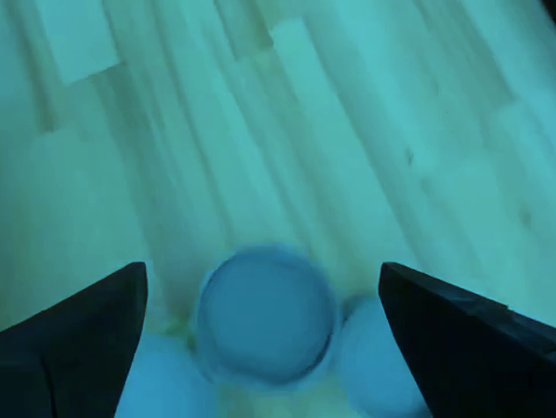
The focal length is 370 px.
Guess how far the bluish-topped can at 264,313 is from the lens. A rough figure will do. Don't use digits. seventeen centimetres
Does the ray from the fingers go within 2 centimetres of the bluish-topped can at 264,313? no
